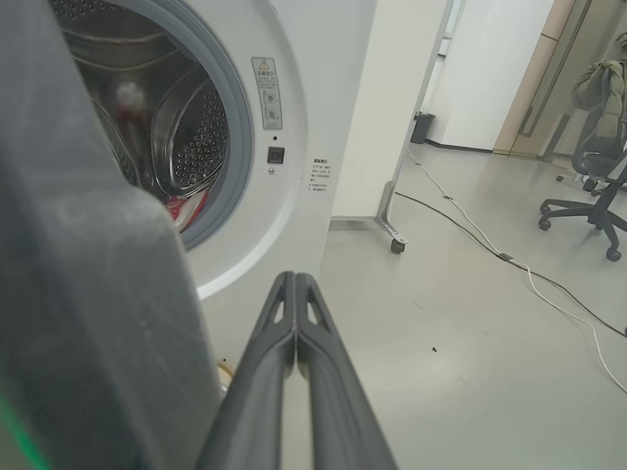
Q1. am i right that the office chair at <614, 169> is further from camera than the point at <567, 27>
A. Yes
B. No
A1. B

